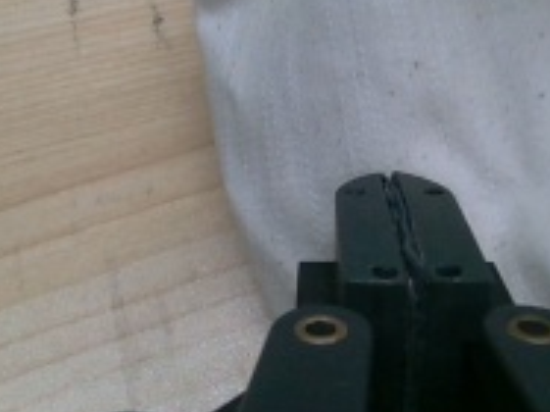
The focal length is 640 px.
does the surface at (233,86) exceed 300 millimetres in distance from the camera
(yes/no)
no
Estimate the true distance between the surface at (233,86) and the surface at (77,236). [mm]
48 millimetres
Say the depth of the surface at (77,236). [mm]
142 millimetres
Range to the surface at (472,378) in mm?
77 millimetres
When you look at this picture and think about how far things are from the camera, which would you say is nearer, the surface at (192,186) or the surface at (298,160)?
the surface at (298,160)
